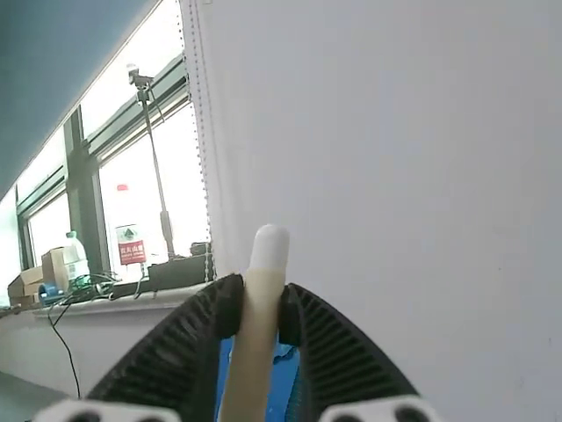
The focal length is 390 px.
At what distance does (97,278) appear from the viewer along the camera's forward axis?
4.543ft

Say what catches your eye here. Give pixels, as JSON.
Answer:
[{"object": "pen", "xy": [264, 265]}]

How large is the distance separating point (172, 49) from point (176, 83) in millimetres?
98

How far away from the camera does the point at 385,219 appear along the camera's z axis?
1.418 feet

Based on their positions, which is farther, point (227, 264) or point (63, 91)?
point (63, 91)

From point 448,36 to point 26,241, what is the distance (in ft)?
7.62

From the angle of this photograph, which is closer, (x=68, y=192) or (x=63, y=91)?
(x=63, y=91)

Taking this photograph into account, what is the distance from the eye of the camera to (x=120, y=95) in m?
1.24

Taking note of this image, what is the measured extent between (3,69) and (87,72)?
2.993 ft

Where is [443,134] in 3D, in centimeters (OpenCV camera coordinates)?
(15.0, -7.5, 38.9)

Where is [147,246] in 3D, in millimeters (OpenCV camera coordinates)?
(-363, 90, 1018)

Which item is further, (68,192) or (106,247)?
(68,192)

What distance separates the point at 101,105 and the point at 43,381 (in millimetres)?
969

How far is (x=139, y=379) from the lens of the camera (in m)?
0.08

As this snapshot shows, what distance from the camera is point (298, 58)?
0.52 m

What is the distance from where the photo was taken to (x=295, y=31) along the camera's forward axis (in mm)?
524

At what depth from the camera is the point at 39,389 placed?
4.529ft

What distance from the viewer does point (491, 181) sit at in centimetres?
35.9
